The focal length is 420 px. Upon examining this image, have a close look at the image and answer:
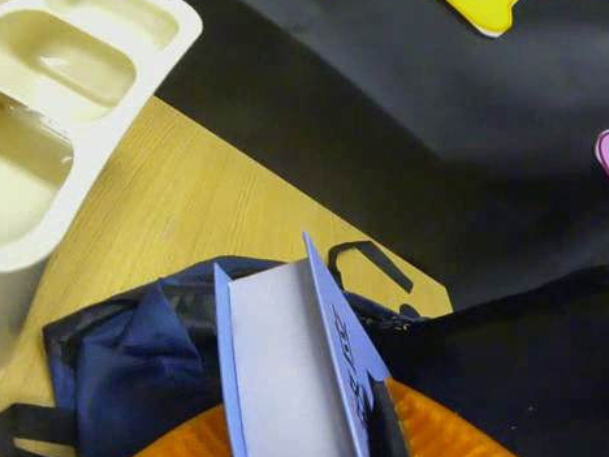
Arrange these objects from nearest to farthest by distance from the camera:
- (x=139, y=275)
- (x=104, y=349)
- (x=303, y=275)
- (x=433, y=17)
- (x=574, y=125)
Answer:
1. (x=303, y=275)
2. (x=104, y=349)
3. (x=139, y=275)
4. (x=433, y=17)
5. (x=574, y=125)

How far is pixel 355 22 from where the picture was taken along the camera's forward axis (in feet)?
1.339

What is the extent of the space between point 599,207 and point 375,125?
14.93 inches

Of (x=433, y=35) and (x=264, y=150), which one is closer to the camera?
(x=433, y=35)

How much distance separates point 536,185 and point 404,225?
0.209 metres

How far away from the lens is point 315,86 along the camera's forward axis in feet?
1.501

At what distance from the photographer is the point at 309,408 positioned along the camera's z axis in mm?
107

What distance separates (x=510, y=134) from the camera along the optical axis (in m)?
0.478

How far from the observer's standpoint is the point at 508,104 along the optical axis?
452 mm

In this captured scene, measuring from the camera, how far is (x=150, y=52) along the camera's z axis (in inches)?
7.96

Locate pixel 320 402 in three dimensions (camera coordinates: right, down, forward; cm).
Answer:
(0.4, 5.6, 10.7)

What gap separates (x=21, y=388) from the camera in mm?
179

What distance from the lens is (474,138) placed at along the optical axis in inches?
19.22

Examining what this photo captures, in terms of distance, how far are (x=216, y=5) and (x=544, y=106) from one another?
0.424 meters

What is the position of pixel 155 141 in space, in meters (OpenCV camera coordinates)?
(-0.165, -0.109, 0.426)

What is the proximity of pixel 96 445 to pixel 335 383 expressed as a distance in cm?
15.1

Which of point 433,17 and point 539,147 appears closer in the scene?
point 433,17

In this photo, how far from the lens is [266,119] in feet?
1.628

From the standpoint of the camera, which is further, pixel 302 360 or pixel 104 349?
pixel 104 349

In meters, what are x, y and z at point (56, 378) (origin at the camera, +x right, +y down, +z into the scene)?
(-0.139, 0.094, 0.186)

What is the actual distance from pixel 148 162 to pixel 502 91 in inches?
16.65

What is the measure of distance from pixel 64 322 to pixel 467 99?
486 millimetres

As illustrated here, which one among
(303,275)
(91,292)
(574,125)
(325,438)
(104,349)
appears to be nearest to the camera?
(325,438)
